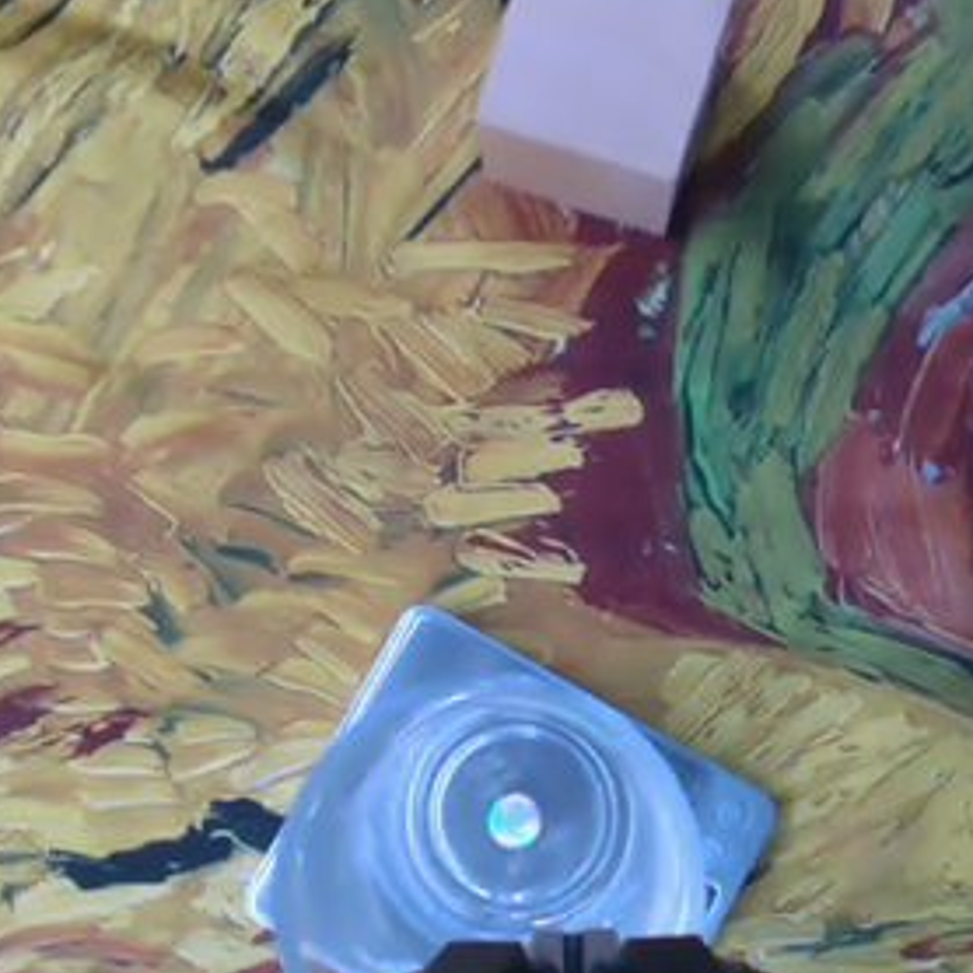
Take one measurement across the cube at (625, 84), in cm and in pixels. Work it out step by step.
Real size ≈ 5.8 cm
Edge pixels: (497, 44), (701, 108)
Size in pixels = √((701 - 497)² + (108 - 44)²) = 214 px
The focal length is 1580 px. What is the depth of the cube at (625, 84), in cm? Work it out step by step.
Distance = focal length × real size / size in pixels = 1580 × 5.8 / 214 = 42.8 cm
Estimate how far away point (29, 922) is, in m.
0.473
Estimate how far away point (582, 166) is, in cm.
44.0
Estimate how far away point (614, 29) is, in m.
0.431
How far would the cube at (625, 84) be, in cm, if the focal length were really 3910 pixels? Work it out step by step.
Distance = focal length × real size / size in pixels = 3910 × 5.8 / 214 = 106.0 cm
